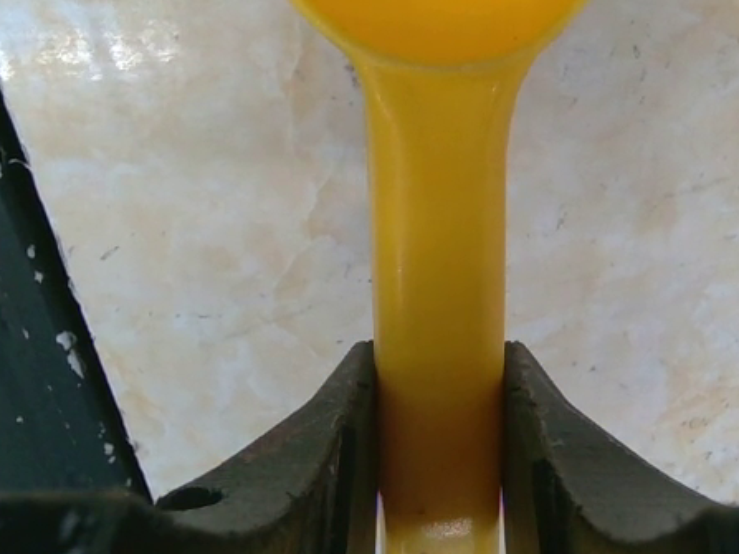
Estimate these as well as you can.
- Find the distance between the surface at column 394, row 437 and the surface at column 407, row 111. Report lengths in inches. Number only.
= 2.1
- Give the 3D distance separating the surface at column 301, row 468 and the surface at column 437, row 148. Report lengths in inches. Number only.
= 1.9
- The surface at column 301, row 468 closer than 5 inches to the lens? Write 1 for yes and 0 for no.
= 1
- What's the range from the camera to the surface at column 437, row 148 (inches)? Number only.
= 4.1
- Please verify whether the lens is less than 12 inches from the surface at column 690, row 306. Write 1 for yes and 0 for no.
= 1
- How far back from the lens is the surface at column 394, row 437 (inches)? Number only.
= 4.8
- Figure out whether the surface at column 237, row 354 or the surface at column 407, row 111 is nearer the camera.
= surface at column 407, row 111
